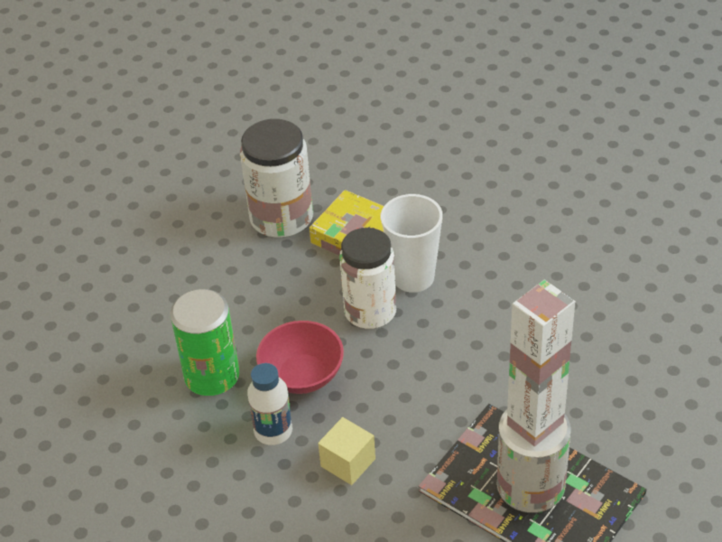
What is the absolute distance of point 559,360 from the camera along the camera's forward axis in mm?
1386

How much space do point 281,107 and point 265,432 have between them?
58.9 cm

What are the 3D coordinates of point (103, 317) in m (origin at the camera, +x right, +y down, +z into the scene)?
(-0.320, 0.058, 1.770)

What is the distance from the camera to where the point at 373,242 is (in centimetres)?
166.8

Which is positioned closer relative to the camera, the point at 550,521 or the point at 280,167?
the point at 550,521

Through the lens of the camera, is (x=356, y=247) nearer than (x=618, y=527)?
No

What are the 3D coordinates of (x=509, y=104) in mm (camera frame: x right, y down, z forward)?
(209, -235, 2009)

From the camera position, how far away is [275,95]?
2047 millimetres

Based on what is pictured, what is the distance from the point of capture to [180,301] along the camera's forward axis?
5.305ft

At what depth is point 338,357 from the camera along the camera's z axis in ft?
5.489

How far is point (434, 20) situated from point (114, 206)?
1.911 feet

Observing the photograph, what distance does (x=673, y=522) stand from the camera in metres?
1.529

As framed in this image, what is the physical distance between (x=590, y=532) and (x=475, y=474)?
142 mm

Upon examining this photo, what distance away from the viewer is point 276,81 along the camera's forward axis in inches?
81.41

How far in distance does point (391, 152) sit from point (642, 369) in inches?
19.21

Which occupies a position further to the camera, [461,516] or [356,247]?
[356,247]

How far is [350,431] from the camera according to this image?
1578 millimetres

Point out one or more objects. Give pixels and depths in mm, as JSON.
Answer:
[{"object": "jar", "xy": [276, 177], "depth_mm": 1766}, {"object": "cup", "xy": [413, 249], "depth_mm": 1706}]
